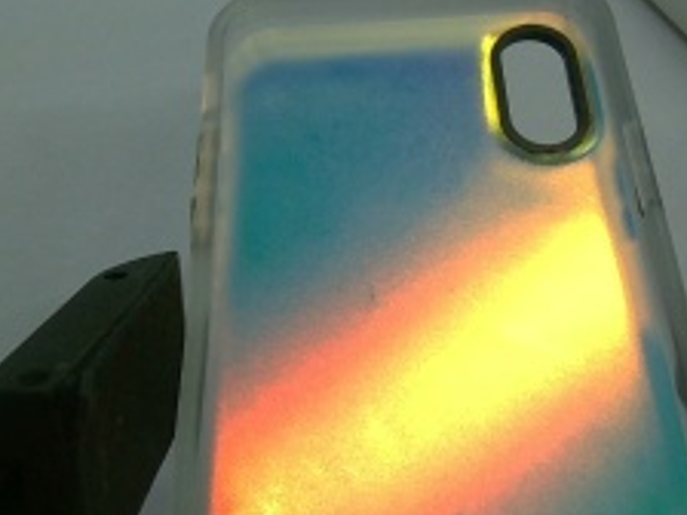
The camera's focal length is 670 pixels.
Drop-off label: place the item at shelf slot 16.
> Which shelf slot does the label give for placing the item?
The label gives shelf slot 16.
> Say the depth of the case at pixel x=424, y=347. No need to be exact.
about 82 millimetres
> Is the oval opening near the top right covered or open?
It is open, with the pale surface showing through.
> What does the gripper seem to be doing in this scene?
It seems to be approaching the shiny item, perhaps to pick it up.
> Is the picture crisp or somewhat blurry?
The picture is somewhat blurry and grainy.
